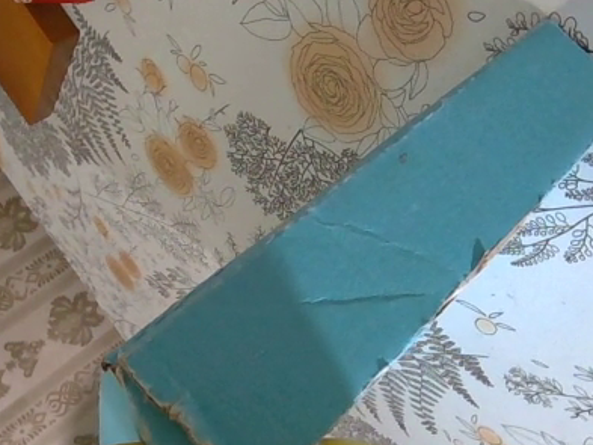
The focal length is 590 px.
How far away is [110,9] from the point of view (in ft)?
0.92

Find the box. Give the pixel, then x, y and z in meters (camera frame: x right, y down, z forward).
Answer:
(361, 305), at (0.011, 0.014, 0.100)

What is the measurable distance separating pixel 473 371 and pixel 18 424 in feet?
1.90

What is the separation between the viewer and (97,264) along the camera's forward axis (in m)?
0.55

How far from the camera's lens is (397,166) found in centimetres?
11.3

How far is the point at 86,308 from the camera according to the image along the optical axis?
70.0cm

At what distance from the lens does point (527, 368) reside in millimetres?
222

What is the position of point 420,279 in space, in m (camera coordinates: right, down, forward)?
(0.021, 0.010, 0.106)

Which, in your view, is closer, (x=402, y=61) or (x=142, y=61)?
(x=402, y=61)

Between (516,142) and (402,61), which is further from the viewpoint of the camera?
(402,61)

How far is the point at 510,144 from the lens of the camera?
125mm

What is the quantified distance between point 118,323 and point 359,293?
56.2 cm

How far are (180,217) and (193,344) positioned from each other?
0.28 meters

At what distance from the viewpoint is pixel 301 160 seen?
244mm

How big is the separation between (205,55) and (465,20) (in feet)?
0.39

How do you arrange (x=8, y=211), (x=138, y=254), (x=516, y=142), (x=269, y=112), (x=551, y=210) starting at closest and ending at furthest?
(x=516, y=142) < (x=551, y=210) < (x=269, y=112) < (x=138, y=254) < (x=8, y=211)

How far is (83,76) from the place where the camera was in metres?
0.34

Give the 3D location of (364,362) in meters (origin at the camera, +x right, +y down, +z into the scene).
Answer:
(0.011, 0.023, 0.097)
